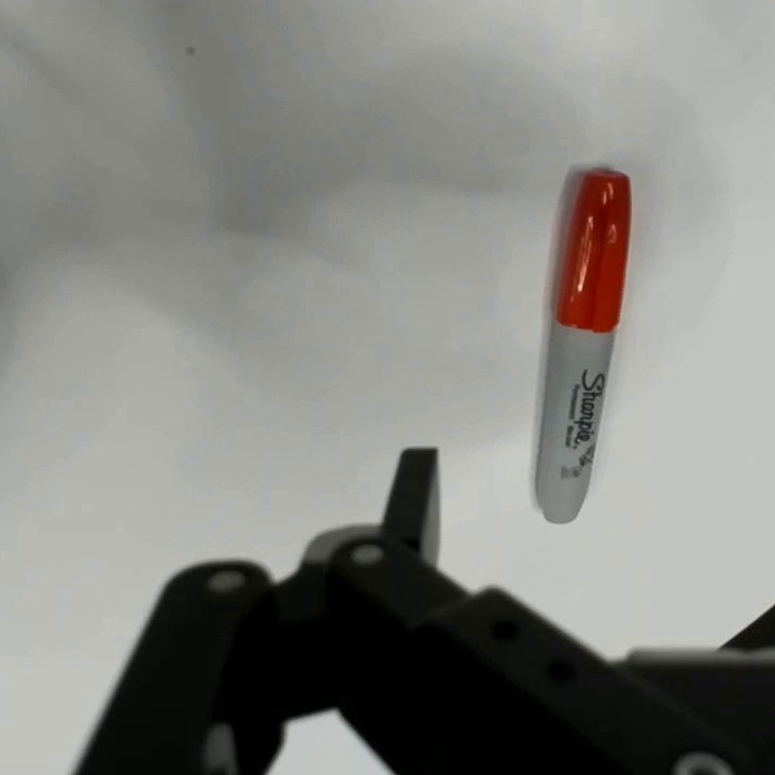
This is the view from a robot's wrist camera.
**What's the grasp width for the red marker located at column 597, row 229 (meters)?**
Approx. 0.021m

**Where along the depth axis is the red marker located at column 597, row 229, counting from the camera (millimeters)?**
Approx. 249mm

